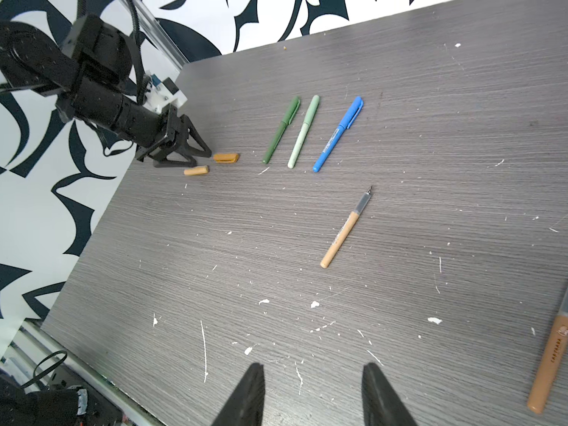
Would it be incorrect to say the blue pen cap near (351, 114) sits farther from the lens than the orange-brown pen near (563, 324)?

no

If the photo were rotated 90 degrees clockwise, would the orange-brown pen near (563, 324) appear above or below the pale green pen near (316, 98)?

below

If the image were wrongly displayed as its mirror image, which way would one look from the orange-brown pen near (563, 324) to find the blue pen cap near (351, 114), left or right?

right

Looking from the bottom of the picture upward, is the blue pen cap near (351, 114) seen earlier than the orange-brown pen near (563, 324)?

no

